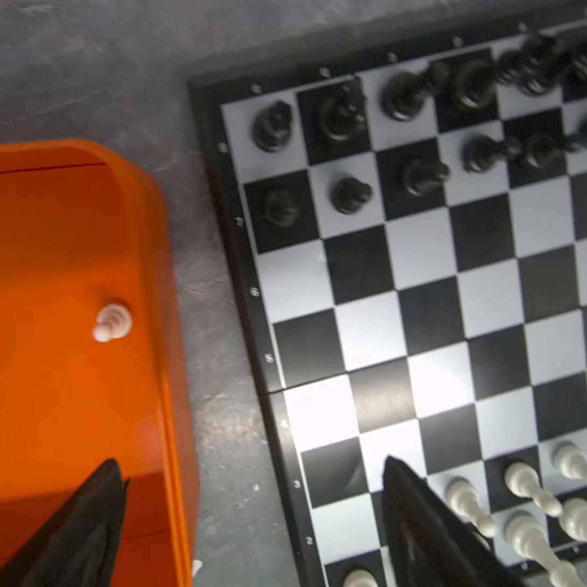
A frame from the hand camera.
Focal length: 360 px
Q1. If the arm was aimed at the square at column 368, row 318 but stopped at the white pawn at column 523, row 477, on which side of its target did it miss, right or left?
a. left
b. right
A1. b.

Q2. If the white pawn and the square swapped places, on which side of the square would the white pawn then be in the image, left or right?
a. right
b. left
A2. b.

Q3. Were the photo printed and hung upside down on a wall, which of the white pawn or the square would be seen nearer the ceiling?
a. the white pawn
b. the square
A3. a.

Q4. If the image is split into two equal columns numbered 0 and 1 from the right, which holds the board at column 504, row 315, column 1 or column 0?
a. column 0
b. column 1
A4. a.

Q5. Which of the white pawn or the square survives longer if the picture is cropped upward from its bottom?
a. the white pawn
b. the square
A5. b.

